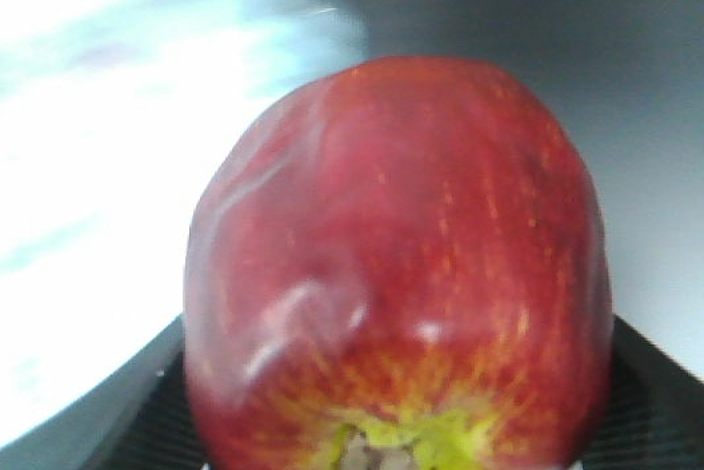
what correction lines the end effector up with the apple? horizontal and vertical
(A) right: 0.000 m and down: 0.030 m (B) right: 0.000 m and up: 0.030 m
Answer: (B)
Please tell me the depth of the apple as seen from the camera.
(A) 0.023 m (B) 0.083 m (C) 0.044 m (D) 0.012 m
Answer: (B)
